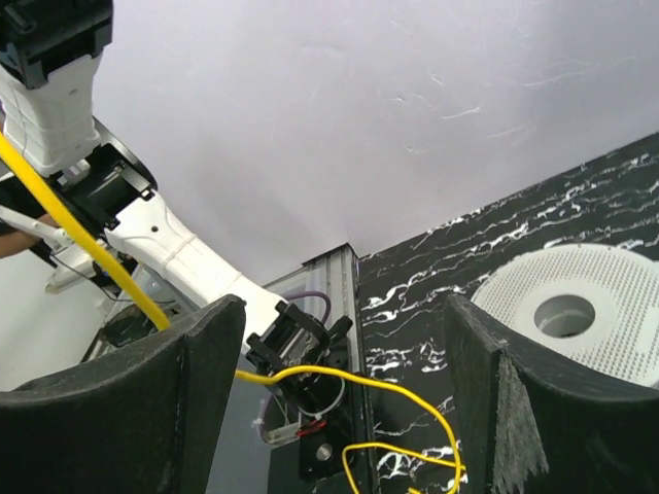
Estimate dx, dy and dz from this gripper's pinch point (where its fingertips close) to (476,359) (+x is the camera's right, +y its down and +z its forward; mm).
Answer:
(31, 7, -46)

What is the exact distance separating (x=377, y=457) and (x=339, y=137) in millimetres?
459

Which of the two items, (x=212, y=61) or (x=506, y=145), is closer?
(x=212, y=61)

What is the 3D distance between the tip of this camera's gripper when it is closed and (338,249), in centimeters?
67.2

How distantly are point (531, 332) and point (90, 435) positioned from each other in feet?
1.36

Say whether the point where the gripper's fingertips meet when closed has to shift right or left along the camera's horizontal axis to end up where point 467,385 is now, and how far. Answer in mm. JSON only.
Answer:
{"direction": "right", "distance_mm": 32}

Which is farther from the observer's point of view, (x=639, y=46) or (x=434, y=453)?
(x=639, y=46)

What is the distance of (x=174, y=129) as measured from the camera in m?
0.70

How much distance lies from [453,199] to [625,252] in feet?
1.15

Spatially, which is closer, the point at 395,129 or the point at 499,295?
the point at 499,295

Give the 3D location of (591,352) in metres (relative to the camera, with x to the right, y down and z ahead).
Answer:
(0.225, 0.091, 0.363)

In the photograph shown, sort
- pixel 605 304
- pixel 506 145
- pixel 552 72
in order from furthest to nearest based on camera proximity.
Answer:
1. pixel 506 145
2. pixel 552 72
3. pixel 605 304

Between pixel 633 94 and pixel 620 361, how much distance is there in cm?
50.4

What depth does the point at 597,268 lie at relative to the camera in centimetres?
42.5

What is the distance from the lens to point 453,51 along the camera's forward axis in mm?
625

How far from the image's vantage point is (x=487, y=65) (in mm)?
634

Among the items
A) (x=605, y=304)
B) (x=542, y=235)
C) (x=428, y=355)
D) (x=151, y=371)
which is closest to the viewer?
(x=151, y=371)

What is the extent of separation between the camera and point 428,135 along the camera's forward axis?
694 millimetres

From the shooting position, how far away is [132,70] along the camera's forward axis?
654mm

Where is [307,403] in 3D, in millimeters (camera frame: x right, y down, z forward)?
(-25, 183, 520)

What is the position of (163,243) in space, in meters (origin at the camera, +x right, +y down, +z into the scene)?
(-0.169, -0.004, 0.470)

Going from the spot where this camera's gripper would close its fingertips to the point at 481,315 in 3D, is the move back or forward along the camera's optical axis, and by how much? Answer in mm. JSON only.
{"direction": "back", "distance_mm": 34}

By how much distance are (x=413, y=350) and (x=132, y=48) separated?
1.835 feet

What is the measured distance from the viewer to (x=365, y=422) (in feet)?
1.66

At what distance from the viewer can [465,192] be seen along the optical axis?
0.74 metres

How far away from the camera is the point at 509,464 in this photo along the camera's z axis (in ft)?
0.27

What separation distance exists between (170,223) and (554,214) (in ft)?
1.66
